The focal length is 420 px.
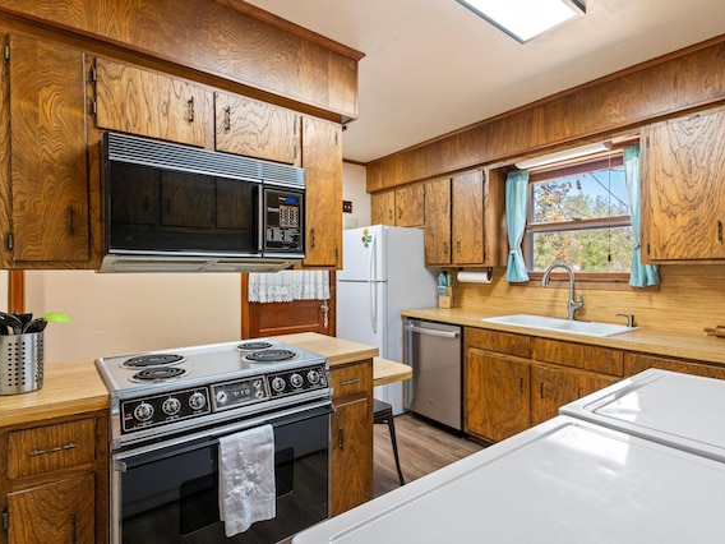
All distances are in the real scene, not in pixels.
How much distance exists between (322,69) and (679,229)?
7.21ft

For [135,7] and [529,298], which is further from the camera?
[529,298]

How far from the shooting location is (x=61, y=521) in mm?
1434

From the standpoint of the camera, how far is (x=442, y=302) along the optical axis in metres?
3.97

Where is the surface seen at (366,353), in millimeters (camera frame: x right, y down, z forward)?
(26, 418, 2149)

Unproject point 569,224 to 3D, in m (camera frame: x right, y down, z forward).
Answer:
(1.63, -0.38, 3.20)

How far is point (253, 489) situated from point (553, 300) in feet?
8.49

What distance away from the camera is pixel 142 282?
2.44 m

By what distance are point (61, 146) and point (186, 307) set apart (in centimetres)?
113

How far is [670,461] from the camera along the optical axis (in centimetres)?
73

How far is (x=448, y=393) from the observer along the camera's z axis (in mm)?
3314

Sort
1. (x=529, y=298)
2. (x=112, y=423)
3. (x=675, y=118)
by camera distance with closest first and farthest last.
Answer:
1. (x=112, y=423)
2. (x=675, y=118)
3. (x=529, y=298)

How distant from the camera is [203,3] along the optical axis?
1.91 m

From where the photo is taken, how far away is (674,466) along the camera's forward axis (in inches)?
28.1

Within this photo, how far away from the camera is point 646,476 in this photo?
0.68 metres

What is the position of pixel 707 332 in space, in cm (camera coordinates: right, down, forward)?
(207, 36, 240)

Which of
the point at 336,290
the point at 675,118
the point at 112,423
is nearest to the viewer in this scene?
the point at 112,423

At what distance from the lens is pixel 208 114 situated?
2005 mm

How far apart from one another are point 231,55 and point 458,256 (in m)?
2.39

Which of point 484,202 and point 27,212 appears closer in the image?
point 27,212

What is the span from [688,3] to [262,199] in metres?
2.16

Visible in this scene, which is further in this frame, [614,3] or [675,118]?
[675,118]

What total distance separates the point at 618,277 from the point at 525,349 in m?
0.86
